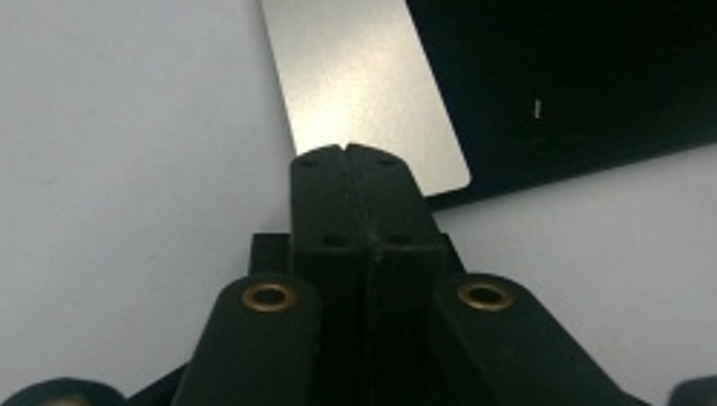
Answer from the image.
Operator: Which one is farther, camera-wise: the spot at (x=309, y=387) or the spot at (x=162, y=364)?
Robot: the spot at (x=162, y=364)
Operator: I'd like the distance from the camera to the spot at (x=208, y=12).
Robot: 141 millimetres
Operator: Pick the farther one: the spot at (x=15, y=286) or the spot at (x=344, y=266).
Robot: the spot at (x=15, y=286)
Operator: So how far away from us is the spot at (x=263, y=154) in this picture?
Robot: 122 millimetres
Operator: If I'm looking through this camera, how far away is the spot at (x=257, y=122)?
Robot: 126 millimetres
